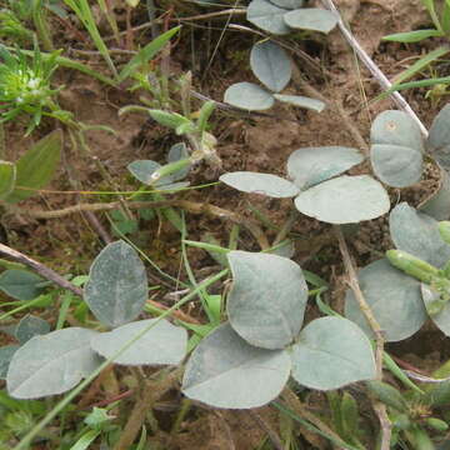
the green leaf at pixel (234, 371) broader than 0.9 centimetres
yep
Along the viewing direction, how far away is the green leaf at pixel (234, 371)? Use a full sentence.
Along the camera's viewing axis, the green leaf at pixel (234, 371) is 20.6 centimetres out.
